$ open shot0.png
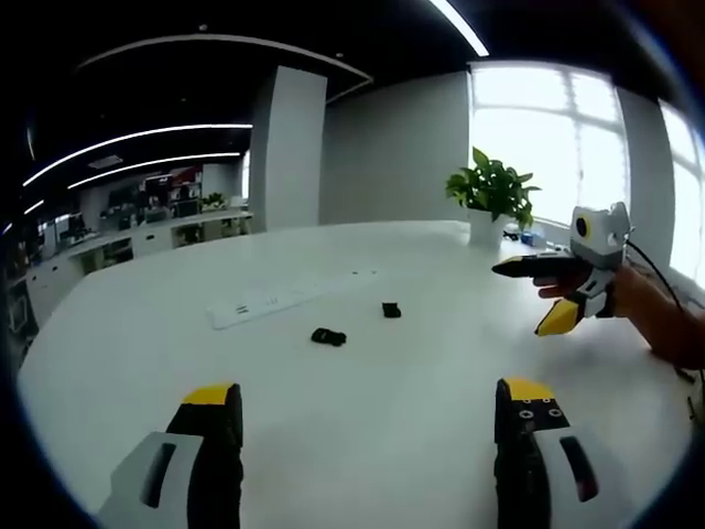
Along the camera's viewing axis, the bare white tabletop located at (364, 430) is 12.7 cm out.
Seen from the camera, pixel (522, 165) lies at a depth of 166.4 cm.
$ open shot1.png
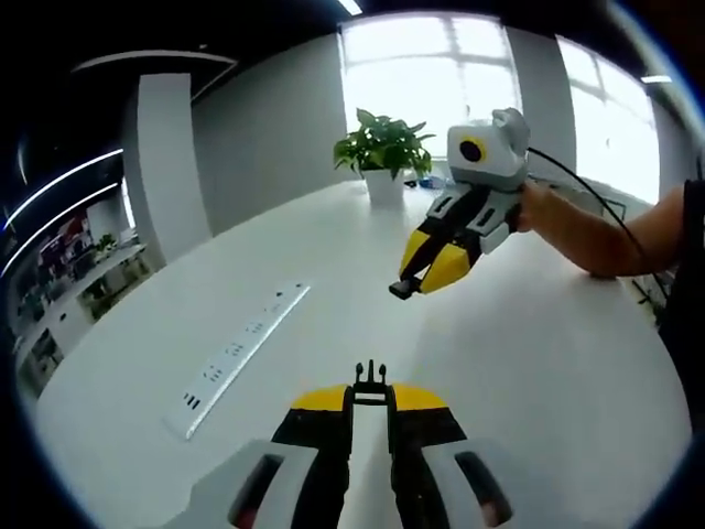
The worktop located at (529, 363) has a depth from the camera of 17.5 cm.
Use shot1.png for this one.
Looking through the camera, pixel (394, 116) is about 187.0 cm away.
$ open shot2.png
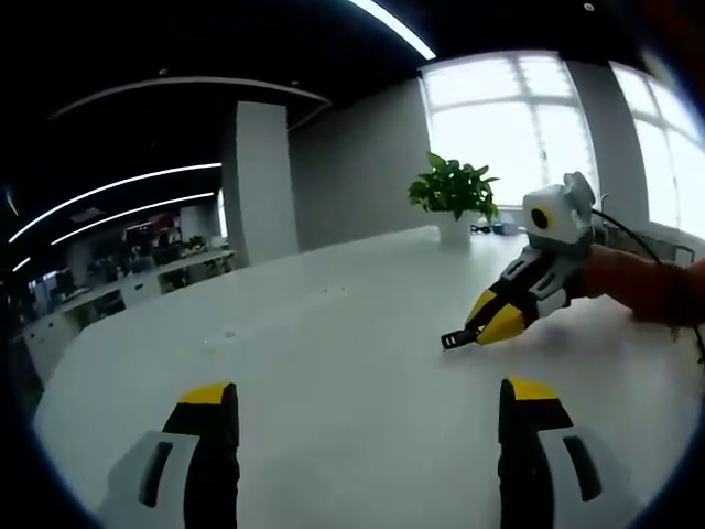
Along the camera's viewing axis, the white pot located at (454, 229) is 83.3 cm out.
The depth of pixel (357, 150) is 262.2 cm.
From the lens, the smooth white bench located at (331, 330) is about 28.8 cm away.
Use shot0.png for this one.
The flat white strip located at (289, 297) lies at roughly 30.7 cm from the camera.
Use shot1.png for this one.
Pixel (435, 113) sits 173.4 cm from the camera.
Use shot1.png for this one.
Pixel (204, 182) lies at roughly 219.2 cm from the camera.
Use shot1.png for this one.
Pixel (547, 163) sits 150.1 cm from the camera.
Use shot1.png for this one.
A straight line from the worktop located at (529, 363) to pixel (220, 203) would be 314.5 cm long.
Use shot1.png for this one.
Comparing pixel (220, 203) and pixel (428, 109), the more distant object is pixel (220, 203).
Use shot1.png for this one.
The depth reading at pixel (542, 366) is 16.6 cm.
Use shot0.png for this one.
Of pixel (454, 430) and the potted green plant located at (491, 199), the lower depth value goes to pixel (454, 430).
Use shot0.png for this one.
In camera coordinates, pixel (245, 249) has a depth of 55.8 cm.
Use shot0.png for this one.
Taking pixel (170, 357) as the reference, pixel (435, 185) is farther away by 213.0 cm.
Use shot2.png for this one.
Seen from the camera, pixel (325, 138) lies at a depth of 285.1 cm.
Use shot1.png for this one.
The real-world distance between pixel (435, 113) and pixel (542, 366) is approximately 233.1 cm.
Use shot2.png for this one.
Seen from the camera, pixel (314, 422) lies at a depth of 14.7 cm.
